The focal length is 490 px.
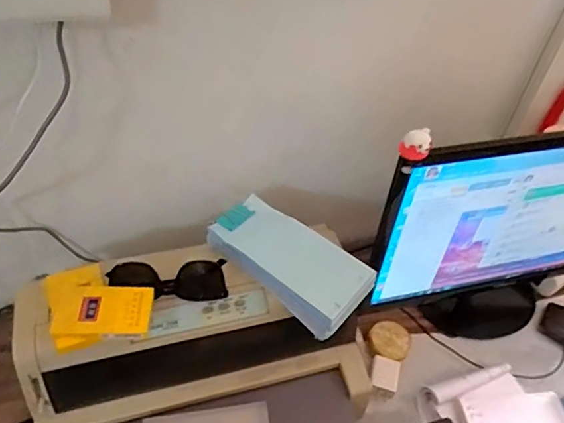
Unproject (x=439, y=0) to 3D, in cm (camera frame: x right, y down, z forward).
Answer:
(22.2, -29.8, 69.9)

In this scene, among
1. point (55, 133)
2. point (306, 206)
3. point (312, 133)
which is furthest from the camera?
point (306, 206)

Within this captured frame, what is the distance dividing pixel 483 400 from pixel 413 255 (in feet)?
0.80

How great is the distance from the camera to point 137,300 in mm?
563

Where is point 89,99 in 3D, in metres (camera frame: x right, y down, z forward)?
(-0.227, -0.132, 0.584)

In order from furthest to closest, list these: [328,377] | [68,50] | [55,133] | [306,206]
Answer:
[306,206], [328,377], [55,133], [68,50]

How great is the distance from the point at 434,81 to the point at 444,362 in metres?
0.46

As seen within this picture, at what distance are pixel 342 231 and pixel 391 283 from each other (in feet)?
0.92

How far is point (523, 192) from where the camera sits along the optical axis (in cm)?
65.1

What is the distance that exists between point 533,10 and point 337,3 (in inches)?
11.62

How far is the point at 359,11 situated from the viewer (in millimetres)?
687

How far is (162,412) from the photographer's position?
24.08 inches

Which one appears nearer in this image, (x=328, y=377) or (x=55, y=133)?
(x=55, y=133)

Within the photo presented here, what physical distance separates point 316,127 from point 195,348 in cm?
39.7

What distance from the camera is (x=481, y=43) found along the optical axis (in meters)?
0.76

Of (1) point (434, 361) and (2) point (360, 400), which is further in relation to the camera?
(1) point (434, 361)

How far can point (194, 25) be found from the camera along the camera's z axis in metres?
0.59

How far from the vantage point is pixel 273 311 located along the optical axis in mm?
624

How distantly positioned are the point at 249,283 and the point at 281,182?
0.28 m

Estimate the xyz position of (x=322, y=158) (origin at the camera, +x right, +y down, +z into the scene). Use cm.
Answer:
(7.0, -9.1, 86.0)

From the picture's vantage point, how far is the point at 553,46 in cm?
76.0

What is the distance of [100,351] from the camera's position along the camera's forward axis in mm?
569

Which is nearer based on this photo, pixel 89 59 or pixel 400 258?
pixel 89 59
